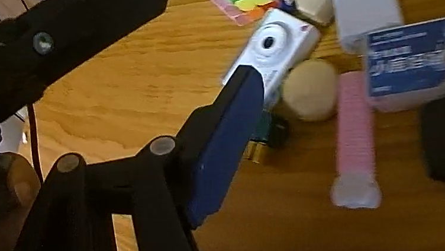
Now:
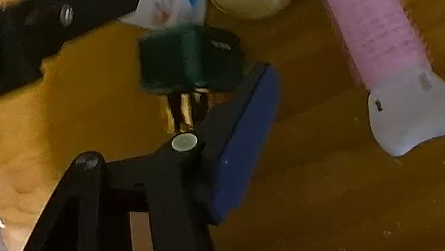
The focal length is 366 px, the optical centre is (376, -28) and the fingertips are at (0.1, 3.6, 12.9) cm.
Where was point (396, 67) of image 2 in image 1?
[356, 170]
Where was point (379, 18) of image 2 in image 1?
[358, 147]
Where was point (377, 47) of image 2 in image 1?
[352, 159]
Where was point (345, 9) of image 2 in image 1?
[344, 137]
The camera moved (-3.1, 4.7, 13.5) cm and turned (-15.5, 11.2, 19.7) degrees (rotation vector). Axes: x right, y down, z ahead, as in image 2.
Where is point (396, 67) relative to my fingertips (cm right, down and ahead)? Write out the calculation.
In image 1: (356, 170)
Lens distortion: too large to triangulate
Depth by eye ≈ 11.0 cm
Right of the camera = (x - centre x) · depth / focal length = (396 - 376) · 11.0 / 366 = 0.6 cm
Down from the camera = (y - centre y) · depth / focal length = (67 - (-28)) · 11.0 / 366 = 2.9 cm
Offset = (right, down, depth) - fingertips = (0.6, 2.9, 11.0) - (0.1, 3.6, 12.9) = (0.5, -0.7, -1.9) cm
If I closed now, would that point be between the fingertips? maybe
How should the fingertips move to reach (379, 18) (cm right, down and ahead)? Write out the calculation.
In image 1: (358, 147)
Lens distortion: too large to triangulate
Depth by eye ≈ 11.7 cm
Right of the camera = (x - centre x) · depth / focal length = (379 - 376) · 11.7 / 366 = 0.1 cm
Down from the camera = (y - centre y) · depth / focal length = (18 - (-28)) · 11.7 / 366 = 1.5 cm
Offset = (right, down, depth) - fingertips = (0.1, 1.5, 11.7) - (0.1, 3.6, 12.9) = (0.0, -2.1, -1.2) cm
If I closed now, would that point be between the fingertips? no
